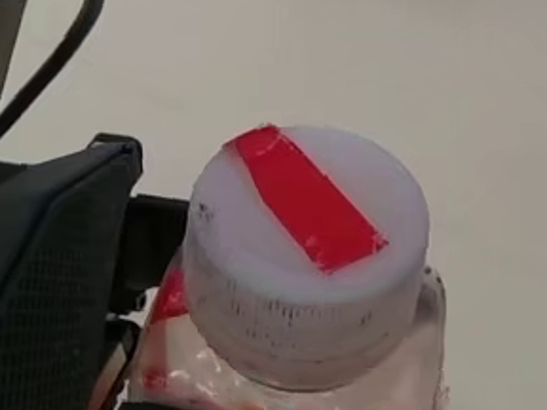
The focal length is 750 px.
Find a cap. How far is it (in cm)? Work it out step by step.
Pixel: (306, 243)
Endpoints: (183, 259), (424, 259)
Span in pixels = 424 - 183 = 241 px
Actual span ~ 3.7 cm
Depth = focal length * actual span / span in pixels = 750 * 3.7 / 241 = 11.5 cm
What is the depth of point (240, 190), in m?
0.12
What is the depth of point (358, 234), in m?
0.11
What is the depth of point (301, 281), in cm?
10.4
